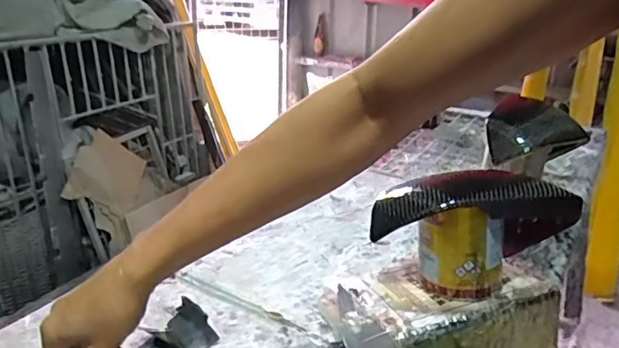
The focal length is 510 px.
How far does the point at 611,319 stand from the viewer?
1.95m

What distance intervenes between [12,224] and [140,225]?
0.41 m

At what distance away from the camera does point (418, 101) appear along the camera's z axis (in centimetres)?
36.3

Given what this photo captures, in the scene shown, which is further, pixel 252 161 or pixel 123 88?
pixel 123 88

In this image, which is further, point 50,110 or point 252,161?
point 50,110

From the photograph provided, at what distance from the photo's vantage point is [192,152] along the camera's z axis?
2.14m

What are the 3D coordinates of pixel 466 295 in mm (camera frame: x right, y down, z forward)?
(194, 150, 649)

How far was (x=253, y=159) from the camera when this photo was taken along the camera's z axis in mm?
396

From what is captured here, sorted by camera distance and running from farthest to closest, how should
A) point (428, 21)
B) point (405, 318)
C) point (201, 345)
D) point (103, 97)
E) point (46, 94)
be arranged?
point (103, 97)
point (46, 94)
point (201, 345)
point (405, 318)
point (428, 21)

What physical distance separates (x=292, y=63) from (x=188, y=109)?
1.00 metres

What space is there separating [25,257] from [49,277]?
11.9 cm

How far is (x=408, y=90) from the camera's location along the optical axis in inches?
14.21

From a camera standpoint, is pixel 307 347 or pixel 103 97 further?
pixel 103 97

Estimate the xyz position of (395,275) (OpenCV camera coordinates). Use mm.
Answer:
(119, 141, 724)

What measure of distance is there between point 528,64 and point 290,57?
266.5 centimetres

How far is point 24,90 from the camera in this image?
1554mm

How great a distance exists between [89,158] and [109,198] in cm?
14.7

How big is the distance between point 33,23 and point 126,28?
12.34 inches

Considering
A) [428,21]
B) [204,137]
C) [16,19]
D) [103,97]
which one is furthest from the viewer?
[204,137]

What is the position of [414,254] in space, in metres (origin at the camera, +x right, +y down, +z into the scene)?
(0.192, 0.146, 0.954)

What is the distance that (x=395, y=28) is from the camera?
101.83 inches

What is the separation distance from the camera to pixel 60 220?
5.221 ft

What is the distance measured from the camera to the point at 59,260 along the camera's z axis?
5.400 ft
